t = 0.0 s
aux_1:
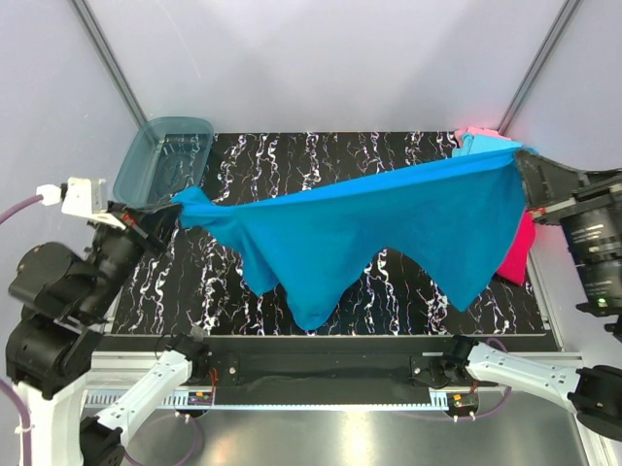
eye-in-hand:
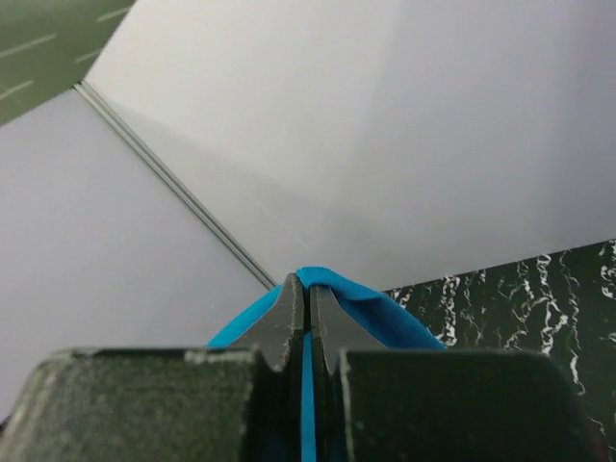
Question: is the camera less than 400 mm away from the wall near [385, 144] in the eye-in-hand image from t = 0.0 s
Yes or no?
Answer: No

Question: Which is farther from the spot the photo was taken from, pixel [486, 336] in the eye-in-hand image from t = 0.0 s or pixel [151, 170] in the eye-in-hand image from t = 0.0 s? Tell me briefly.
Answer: Pixel [151, 170] in the eye-in-hand image from t = 0.0 s is farther.

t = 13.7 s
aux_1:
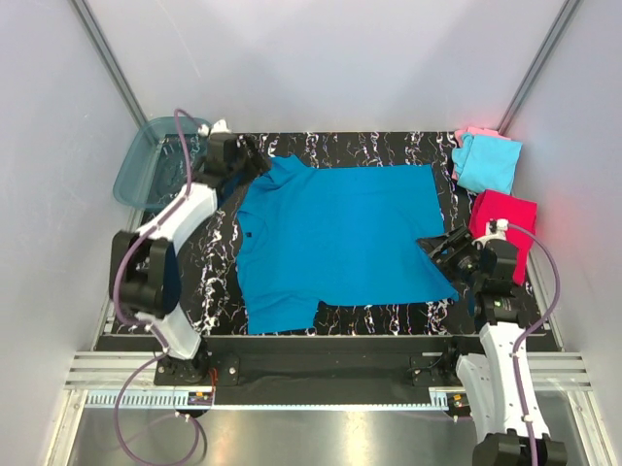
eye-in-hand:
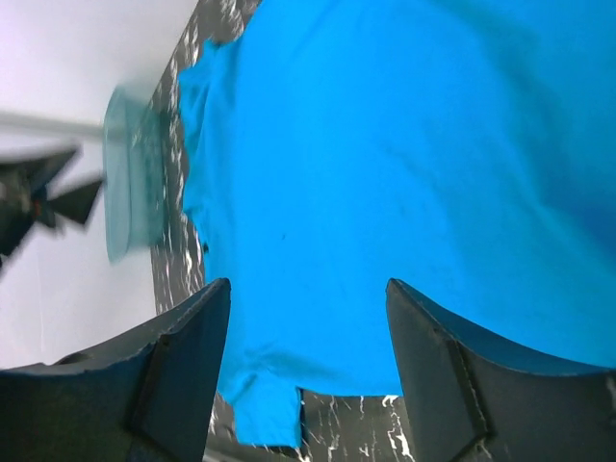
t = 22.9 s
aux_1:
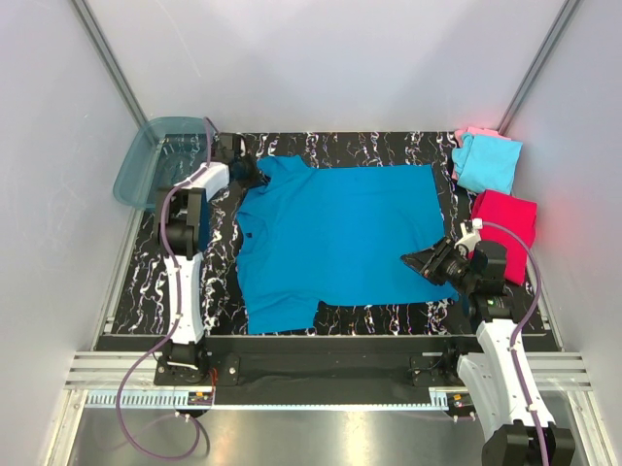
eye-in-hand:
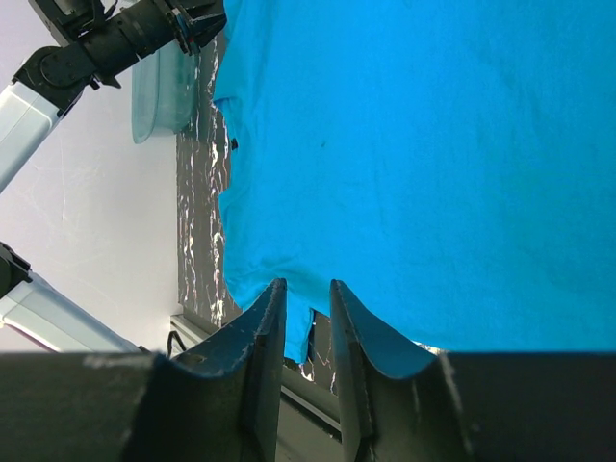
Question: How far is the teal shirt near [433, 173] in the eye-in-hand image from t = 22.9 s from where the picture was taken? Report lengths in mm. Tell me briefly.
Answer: 266 mm from the camera.

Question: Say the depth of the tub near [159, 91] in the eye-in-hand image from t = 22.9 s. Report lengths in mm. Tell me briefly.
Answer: Looks like 707 mm.

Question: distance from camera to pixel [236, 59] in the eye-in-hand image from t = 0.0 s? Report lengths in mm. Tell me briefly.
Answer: Somewhere near 767 mm.

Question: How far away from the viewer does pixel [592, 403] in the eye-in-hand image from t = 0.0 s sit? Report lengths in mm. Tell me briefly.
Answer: Roughly 568 mm from the viewpoint.

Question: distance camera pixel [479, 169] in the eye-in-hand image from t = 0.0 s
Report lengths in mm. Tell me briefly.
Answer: I'd say 752 mm.

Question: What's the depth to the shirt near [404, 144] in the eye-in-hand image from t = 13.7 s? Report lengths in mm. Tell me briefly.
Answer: Somewhere near 291 mm.

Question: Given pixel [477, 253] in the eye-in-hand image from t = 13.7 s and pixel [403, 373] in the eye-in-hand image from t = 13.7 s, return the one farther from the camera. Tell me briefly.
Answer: Looks like pixel [477, 253] in the eye-in-hand image from t = 13.7 s.

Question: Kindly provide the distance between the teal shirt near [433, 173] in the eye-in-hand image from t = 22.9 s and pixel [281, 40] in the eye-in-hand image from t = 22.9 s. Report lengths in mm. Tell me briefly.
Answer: approx 277 mm

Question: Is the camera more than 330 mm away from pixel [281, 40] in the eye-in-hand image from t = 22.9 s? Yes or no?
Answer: Yes

